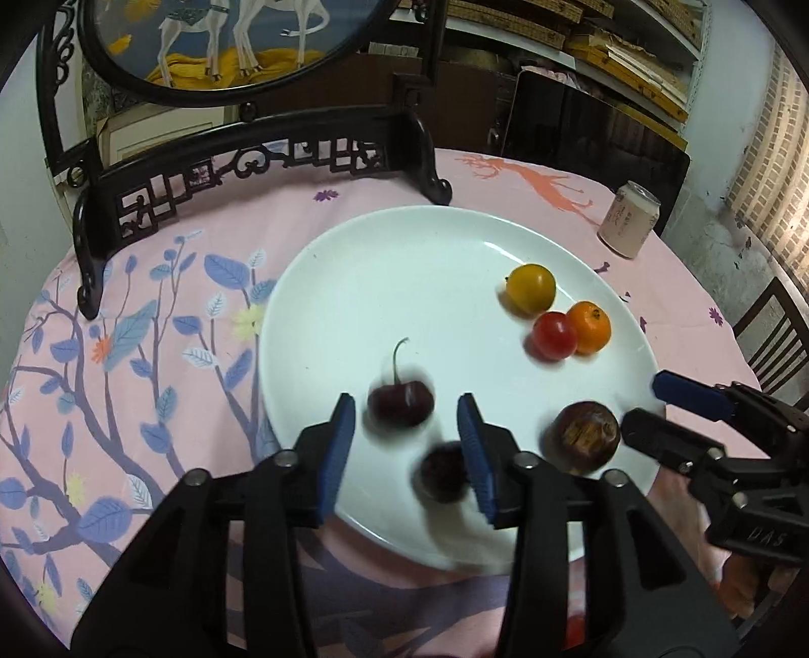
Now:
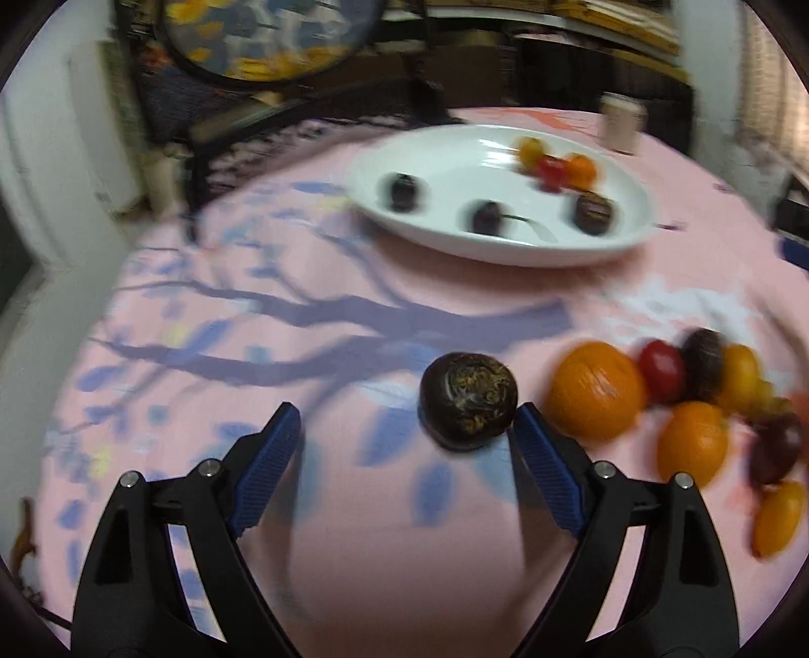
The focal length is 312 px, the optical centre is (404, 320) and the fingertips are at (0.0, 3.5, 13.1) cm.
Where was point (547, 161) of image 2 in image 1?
[553, 322]
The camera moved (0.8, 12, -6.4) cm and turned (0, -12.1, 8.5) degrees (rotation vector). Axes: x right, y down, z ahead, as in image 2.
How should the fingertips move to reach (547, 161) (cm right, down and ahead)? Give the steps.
Match in image 1: (553, 322)
Lens distortion: too large to triangulate
Depth by eye: about 21.9 cm
Right of the camera: about 12.1 cm
Down from the camera: about -13.5 cm
Offset = (right, down, depth) - fingertips = (12.1, -13.5, 21.9) - (0.0, 3.5, 13.1) = (12.1, -17.0, 8.8) cm
Between the fingers? no
